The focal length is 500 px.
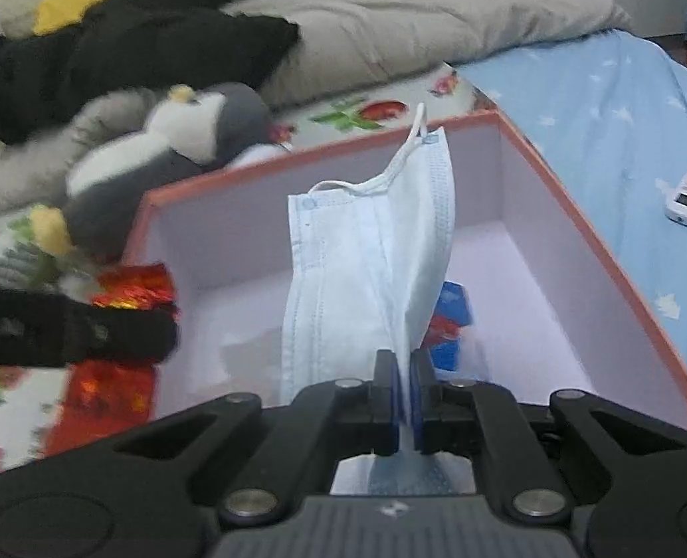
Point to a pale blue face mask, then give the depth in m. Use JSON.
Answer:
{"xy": [369, 271], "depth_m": 0.202}

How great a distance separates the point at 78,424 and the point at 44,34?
0.83 m

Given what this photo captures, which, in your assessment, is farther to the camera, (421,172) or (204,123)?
(204,123)

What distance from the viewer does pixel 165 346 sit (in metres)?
0.17

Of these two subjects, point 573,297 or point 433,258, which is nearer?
point 433,258

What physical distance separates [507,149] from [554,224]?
9.0 centimetres

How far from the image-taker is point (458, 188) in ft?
1.38

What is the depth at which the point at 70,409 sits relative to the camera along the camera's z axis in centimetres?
18.0

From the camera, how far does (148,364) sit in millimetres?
173

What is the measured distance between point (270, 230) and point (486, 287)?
0.634ft

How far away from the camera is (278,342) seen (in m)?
0.39

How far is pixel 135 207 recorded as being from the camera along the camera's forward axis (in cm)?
46.9

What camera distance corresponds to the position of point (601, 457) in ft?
0.22

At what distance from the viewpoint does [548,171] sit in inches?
11.85

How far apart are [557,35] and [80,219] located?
0.76m

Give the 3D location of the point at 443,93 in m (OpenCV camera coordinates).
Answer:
(0.136, -0.258, 0.641)

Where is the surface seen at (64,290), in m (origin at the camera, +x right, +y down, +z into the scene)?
(-0.332, 0.019, 0.520)

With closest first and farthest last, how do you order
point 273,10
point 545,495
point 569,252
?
point 545,495
point 569,252
point 273,10
